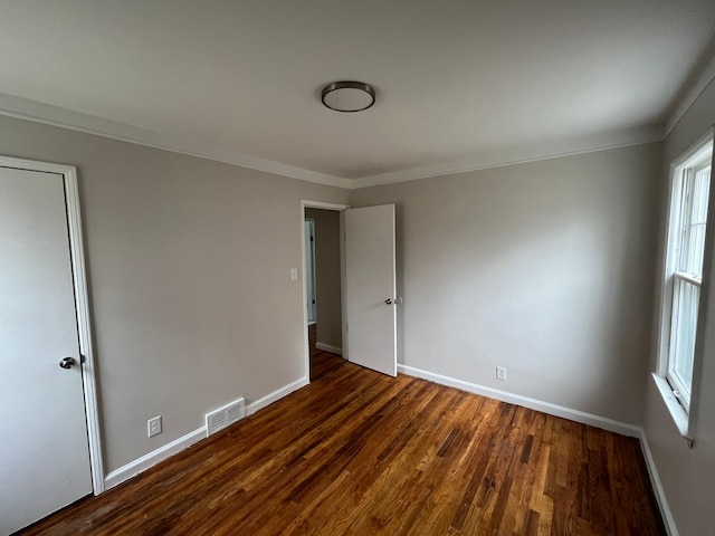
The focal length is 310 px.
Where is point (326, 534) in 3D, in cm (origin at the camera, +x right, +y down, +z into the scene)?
(-16, 140, 160)

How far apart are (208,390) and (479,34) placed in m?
2.79

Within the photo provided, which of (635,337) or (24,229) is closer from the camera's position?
(24,229)

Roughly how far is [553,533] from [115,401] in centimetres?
264

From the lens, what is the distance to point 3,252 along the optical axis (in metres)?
1.55

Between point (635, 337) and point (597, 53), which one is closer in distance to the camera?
point (597, 53)

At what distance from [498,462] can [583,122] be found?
7.81ft

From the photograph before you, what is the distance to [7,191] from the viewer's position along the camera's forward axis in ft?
5.08

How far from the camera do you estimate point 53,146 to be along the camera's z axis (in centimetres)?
168

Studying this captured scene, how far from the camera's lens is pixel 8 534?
1.60 metres

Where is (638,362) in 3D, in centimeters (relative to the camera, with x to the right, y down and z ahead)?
(208, 70, 227)

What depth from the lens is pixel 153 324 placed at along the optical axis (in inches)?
82.9

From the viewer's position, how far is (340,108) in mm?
1698

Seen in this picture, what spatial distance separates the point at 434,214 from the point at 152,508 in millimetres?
3108

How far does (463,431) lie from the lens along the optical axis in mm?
2459

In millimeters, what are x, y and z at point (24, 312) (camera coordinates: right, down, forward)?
(-1756, 232, 1611)

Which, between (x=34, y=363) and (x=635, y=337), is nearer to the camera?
(x=34, y=363)

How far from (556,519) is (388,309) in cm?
212

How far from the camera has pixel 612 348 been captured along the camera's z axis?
236 centimetres

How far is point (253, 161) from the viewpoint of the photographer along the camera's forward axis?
266 cm

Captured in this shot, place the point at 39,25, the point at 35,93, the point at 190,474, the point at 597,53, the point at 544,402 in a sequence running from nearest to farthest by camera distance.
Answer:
1. the point at 39,25
2. the point at 597,53
3. the point at 35,93
4. the point at 190,474
5. the point at 544,402

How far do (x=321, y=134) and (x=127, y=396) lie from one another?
219 centimetres

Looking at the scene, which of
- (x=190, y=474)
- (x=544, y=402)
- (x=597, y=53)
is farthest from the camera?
(x=544, y=402)
